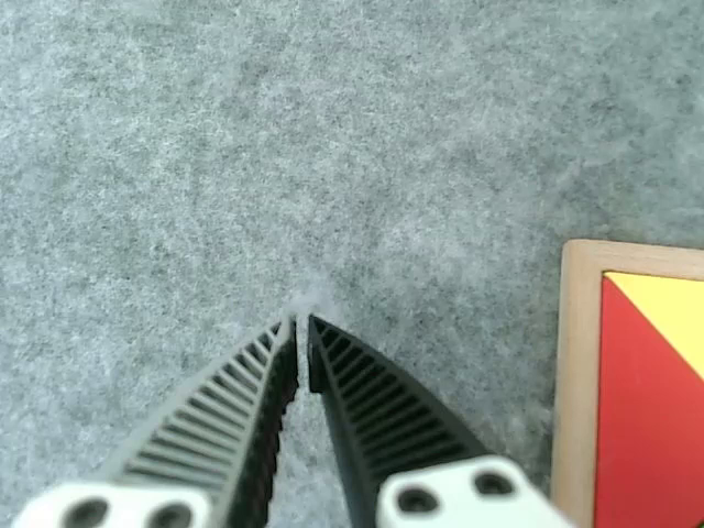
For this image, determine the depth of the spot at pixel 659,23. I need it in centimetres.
18.5

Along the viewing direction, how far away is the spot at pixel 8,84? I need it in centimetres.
20.0

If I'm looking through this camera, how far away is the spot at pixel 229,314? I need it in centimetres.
17.4

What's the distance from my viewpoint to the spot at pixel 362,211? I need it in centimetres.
17.8

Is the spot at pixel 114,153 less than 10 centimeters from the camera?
No.

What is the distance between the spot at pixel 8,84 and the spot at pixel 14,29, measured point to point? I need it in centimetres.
2.6

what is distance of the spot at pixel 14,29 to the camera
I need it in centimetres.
20.6

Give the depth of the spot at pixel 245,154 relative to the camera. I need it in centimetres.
18.7

